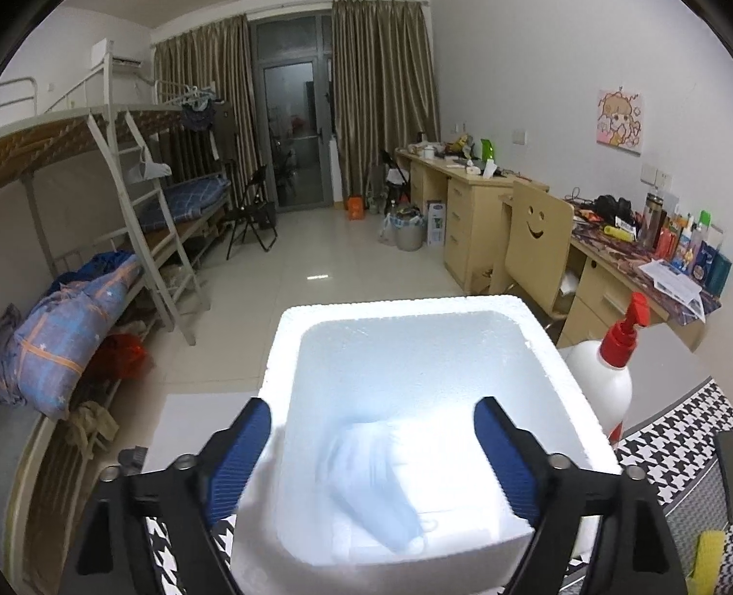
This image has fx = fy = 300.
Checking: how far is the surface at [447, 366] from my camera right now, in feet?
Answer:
0.7 feet.
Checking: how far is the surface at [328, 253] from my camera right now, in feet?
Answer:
8.1 feet.
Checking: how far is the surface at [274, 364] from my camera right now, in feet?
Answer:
0.5 feet.
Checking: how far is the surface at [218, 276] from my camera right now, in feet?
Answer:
7.4 feet.
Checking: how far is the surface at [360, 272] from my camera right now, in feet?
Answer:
7.1 feet.
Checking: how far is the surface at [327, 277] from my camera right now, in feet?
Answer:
7.0 feet.
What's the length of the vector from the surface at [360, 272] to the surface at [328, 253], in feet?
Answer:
1.5 feet.
